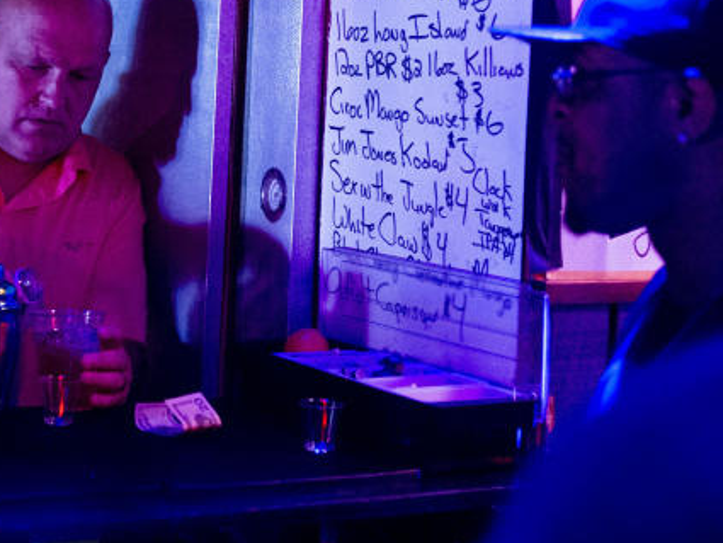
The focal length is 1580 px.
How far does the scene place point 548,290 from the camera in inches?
114

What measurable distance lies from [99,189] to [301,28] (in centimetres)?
63

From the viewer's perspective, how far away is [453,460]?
2632 mm

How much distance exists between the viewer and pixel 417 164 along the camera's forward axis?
3.15 meters

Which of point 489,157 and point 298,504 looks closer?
point 298,504

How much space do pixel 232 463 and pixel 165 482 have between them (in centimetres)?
19

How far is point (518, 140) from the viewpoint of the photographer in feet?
9.50

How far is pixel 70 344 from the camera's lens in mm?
2858

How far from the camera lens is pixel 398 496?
8.17ft

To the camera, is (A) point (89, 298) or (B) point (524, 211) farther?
(A) point (89, 298)

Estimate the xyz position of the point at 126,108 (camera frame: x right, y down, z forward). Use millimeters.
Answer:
(-590, -410, 3946)

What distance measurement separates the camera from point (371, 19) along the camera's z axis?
3269 mm

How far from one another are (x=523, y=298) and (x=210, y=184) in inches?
41.6

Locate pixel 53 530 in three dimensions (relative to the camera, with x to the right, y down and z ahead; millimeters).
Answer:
(-423, 354, 2187)

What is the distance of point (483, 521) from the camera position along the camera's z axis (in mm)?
2650

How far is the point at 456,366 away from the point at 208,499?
77 cm

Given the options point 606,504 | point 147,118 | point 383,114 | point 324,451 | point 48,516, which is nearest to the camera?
point 606,504

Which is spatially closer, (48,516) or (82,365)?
(48,516)

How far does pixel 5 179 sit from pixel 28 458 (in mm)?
1237

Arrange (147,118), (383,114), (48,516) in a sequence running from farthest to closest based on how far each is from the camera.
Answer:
1. (147,118)
2. (383,114)
3. (48,516)

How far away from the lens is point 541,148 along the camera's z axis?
286cm

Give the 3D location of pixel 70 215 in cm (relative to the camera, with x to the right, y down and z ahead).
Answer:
(-66, -13, 358)

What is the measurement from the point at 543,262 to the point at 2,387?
3.25 ft
